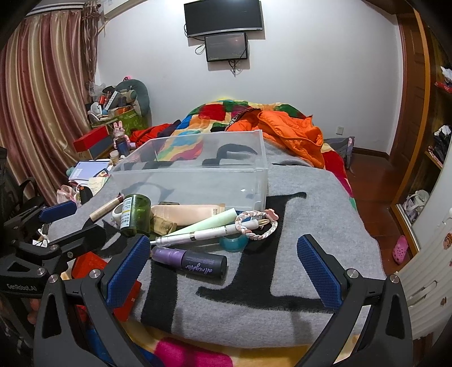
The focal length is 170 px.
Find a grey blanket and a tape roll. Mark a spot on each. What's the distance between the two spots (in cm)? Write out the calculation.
Grey blanket: at (267, 302), depth ≈ 14.1 cm
Tape roll: at (234, 242), depth ≈ 19.7 cm
Gap in the image plane ≈ 5.8 cm
Depth gap = 19.7 - 14.1 = 5.6 cm
Distance = √(gap in the image plane² + depth gap²) = √(5.8² + 5.6²) = 8.1 cm
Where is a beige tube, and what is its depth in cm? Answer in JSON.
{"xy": [181, 214], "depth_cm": 23.5}
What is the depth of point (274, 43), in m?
1.18
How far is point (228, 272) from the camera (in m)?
0.17
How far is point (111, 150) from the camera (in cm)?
119.1
